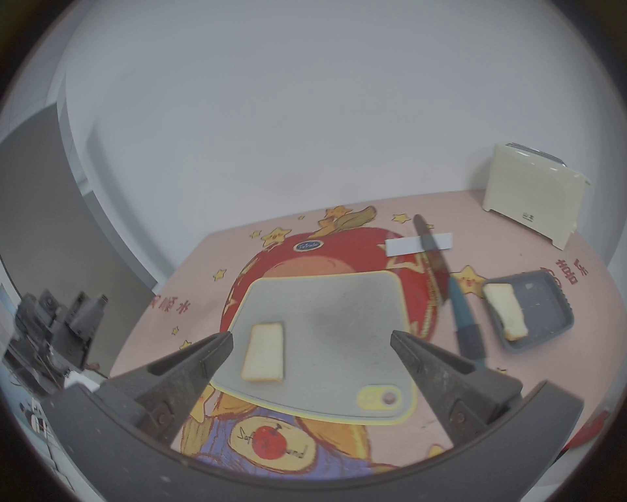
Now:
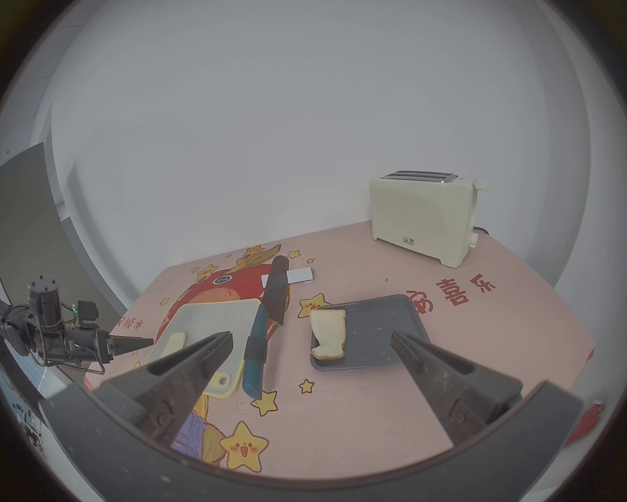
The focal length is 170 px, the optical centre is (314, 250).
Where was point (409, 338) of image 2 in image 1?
on the gripper
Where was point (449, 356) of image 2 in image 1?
on the gripper
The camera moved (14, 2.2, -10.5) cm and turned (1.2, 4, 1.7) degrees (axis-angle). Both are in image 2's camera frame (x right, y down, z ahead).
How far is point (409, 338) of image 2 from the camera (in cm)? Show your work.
Match in image 1: it moves with the camera, so can't triangulate
Estimated depth: about 8.2 cm
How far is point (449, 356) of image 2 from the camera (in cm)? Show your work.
Match in image 1: it moves with the camera, so can't triangulate
Estimated depth: about 5.6 cm
